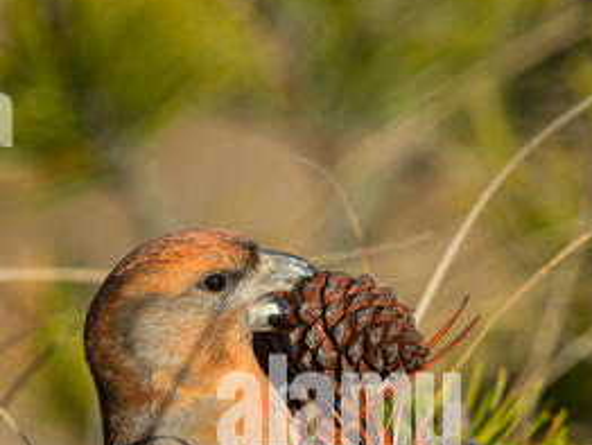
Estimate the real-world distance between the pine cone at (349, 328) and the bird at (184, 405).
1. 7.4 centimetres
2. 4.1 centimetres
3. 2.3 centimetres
1
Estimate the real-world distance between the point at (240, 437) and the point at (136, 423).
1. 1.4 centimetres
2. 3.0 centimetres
2
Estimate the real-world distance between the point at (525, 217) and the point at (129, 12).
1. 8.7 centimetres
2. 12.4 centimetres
2
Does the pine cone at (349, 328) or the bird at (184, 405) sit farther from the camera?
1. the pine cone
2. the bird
2
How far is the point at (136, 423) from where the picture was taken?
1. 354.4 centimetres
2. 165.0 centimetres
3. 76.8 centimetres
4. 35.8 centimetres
4
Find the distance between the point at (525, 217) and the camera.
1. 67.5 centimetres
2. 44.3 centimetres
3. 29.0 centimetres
2
